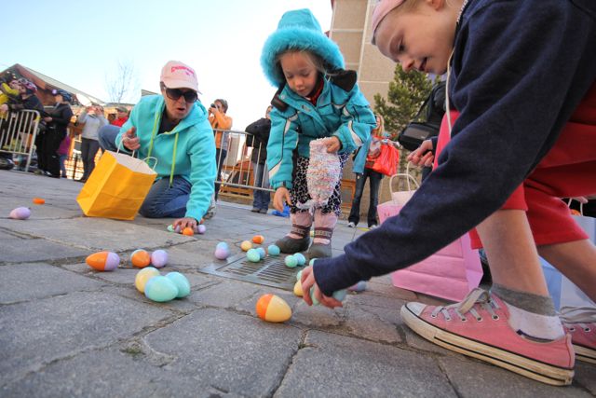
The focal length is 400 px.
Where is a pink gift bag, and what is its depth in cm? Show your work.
Pixel: (439, 267)
Opposite edges: (379, 218), (475, 287)
Apparent span = sqrt((475 - 379)^2 + (287 - 218)^2) = 118 px
Actual span ≈ 27.6 cm
Depth = focal length * actual span / apparent span = 400 * 27.6 / 118 = 93.6 cm
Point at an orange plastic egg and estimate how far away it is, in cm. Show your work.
Pixel: (273, 308)
Opposite edges: (257, 303), (291, 315)
Apparent span = sqrt((291 - 257)^2 + (315 - 303)^2) = 36 px
Actual span ≈ 5.7 cm
Depth = focal length * actual span / apparent span = 400 * 5.7 / 36 = 63.3 cm
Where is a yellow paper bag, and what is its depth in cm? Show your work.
Pixel: (116, 187)
Opposite edges: (83, 212), (147, 165)
Apparent span = sqrt((147 - 83)^2 + (212 - 165)^2) = 79 px
Actual span ≈ 26.1 cm
Depth = focal length * actual span / apparent span = 400 * 26.1 / 79 = 132.2 cm
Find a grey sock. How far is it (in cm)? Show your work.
Pixel: (525, 300)
Opposite edges: (491, 288), (555, 311)
Apparent span = sqrt((555 - 491)^2 + (311 - 288)^2) = 68 px
Actual span ≈ 10.6 cm
Depth = focal length * actual span / apparent span = 400 * 10.6 / 68 = 62.4 cm
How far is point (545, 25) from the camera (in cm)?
44.4
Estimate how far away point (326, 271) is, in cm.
53.0
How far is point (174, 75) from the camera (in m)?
1.394
